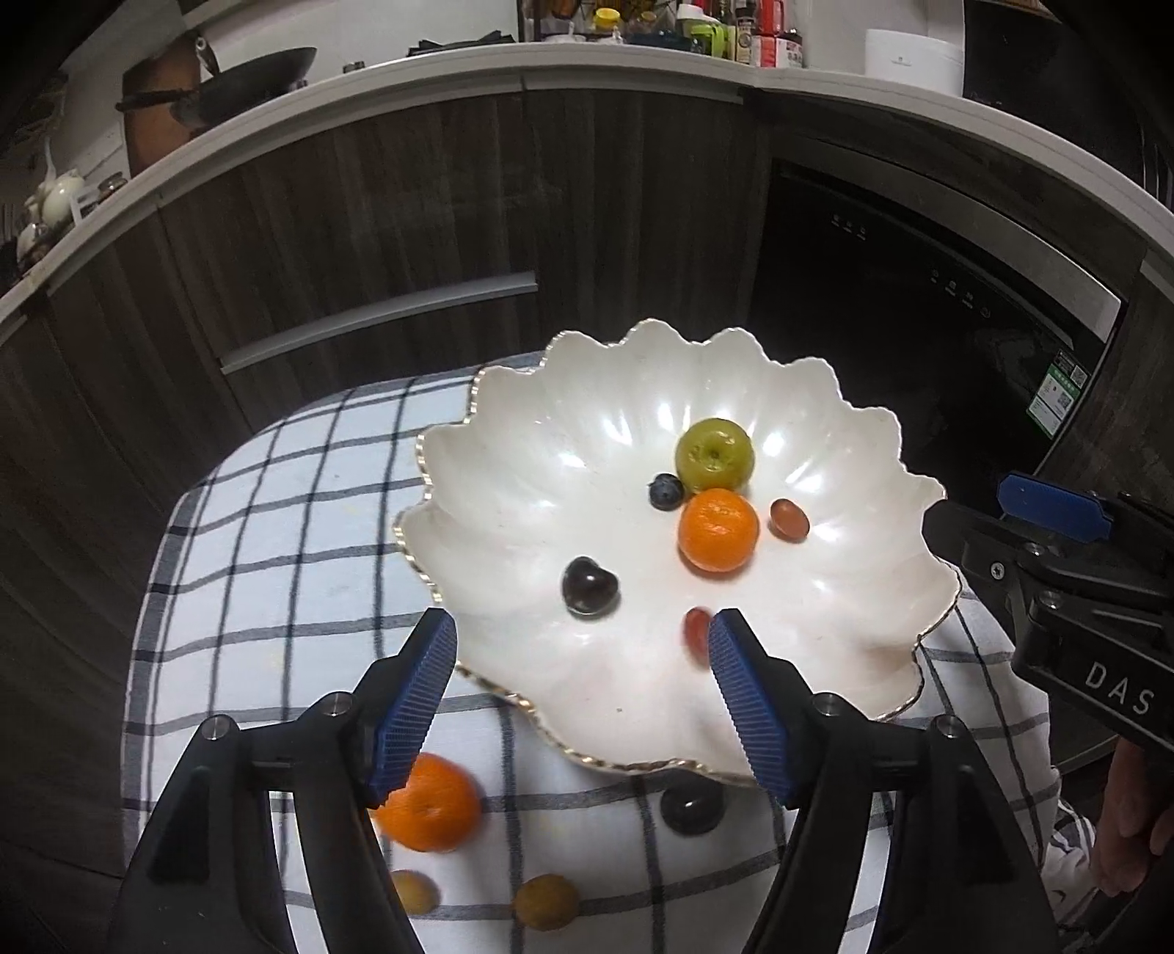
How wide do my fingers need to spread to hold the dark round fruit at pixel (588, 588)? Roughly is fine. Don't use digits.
Three centimetres
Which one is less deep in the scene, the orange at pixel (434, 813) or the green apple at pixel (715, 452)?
The orange
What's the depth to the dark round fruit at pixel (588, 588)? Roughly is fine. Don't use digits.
Twenty-one centimetres
